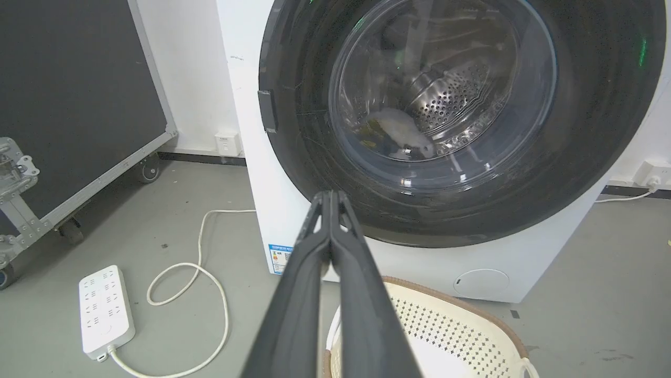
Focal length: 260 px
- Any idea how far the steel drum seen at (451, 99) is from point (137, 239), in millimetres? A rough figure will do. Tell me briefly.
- Estimated: 974 mm.
